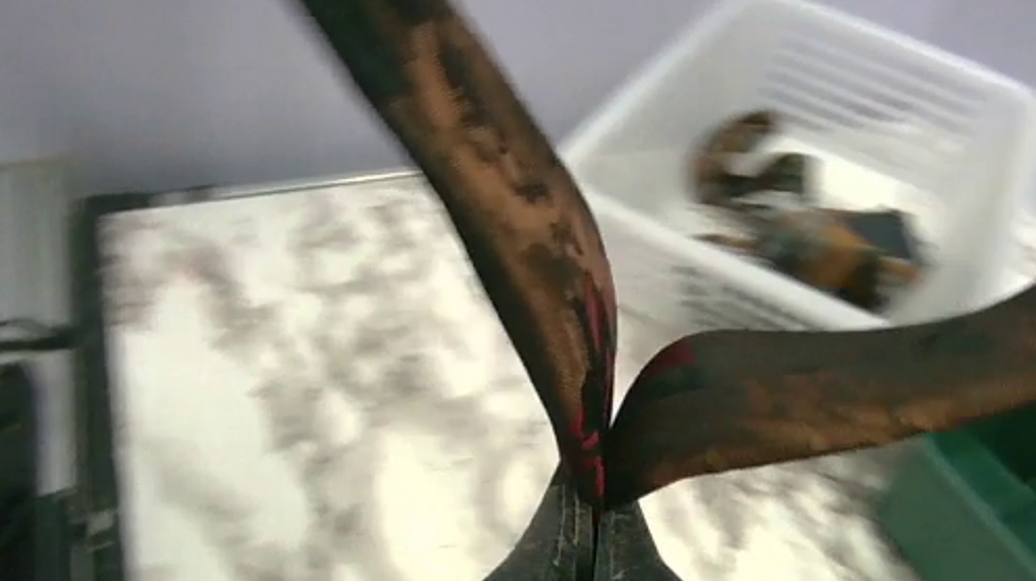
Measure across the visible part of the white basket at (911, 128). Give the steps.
True span ≈ 26.8 cm
Opposite edges: (599, 111), (1007, 263)
Span in the image = √((1007 - 599)² + (263 - 111)²) = 435 px
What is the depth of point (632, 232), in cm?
45.0
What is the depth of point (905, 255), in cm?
59.6
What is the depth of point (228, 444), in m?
0.443
